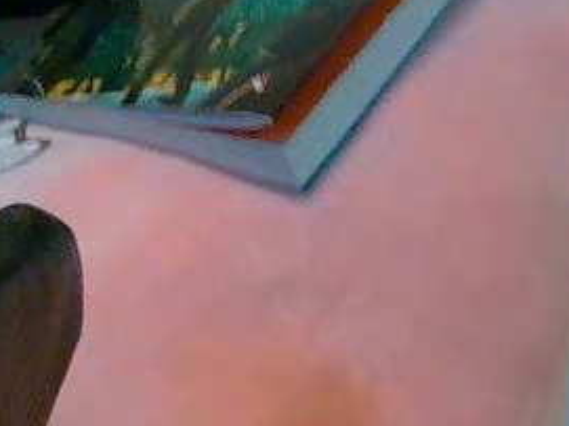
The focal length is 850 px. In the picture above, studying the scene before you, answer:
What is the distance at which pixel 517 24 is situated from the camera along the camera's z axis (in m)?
0.224

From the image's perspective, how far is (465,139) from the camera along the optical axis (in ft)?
0.658

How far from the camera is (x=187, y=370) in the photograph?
0.546ft

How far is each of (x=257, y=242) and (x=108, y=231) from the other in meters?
0.032

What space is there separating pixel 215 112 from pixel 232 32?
0.102 ft

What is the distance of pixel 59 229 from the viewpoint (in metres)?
0.099

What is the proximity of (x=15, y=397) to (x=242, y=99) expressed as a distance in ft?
0.357

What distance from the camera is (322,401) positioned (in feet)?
0.545

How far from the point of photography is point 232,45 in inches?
7.88

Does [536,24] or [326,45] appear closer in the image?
[326,45]

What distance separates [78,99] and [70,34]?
0.037 meters

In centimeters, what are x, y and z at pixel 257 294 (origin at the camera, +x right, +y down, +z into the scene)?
(-0.5, 1.6, 17.3)

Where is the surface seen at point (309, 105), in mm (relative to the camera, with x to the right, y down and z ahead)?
(5, -23, 181)

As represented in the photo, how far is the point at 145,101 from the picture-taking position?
194 millimetres

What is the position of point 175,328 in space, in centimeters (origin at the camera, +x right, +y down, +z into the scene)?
(-2.1, 2.3, 17.0)

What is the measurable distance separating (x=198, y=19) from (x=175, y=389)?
3.77 inches

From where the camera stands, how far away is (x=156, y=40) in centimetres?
21.5

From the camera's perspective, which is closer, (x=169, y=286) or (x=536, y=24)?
(x=169, y=286)

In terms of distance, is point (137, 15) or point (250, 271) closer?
point (250, 271)

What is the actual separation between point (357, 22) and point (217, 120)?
1.63 inches

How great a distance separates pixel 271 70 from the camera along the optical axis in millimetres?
186
